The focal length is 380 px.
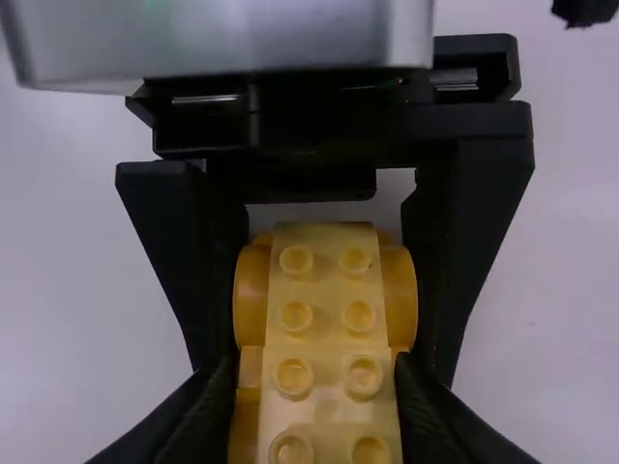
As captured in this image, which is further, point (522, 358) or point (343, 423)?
point (522, 358)

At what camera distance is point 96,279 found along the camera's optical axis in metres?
0.152

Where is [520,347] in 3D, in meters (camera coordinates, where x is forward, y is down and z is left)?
(0.133, 0.039, -0.074)

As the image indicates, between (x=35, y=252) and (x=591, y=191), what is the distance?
24.4 centimetres

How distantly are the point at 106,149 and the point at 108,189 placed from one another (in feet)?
0.091

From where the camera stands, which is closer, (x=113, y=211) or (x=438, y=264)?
(x=438, y=264)

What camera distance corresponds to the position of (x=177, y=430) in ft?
0.202

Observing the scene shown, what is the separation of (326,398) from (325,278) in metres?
0.031

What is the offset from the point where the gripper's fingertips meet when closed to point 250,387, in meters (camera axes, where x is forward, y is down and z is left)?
(0.001, 0.003, 0.016)

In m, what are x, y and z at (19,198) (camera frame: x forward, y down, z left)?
(0.175, -0.018, 0.135)

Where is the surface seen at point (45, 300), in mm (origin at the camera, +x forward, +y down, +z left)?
(147, 25, 104)

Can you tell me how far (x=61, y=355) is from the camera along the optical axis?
136mm

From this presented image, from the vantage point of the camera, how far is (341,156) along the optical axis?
0.102 meters

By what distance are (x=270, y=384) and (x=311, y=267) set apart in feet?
0.106

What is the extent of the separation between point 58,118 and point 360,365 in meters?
0.209

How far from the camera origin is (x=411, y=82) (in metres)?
0.091

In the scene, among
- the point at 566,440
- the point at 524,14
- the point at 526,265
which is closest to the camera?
the point at 566,440

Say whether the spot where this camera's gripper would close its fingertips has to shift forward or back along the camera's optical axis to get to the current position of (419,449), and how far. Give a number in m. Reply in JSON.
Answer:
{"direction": "back", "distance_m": 0.019}

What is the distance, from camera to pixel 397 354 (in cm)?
9.2

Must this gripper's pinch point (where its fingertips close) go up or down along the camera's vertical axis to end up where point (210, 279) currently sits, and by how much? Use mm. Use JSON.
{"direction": "up", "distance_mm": 23}

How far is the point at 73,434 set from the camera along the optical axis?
0.400 feet

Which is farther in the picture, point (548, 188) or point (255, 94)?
point (548, 188)

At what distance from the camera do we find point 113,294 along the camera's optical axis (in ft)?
0.486

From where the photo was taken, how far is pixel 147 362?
134mm

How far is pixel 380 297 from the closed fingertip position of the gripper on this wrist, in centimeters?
2.7

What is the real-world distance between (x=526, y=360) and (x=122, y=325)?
0.146 m

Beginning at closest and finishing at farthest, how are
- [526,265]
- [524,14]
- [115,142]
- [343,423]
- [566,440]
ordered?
[343,423] < [566,440] < [526,265] < [115,142] < [524,14]
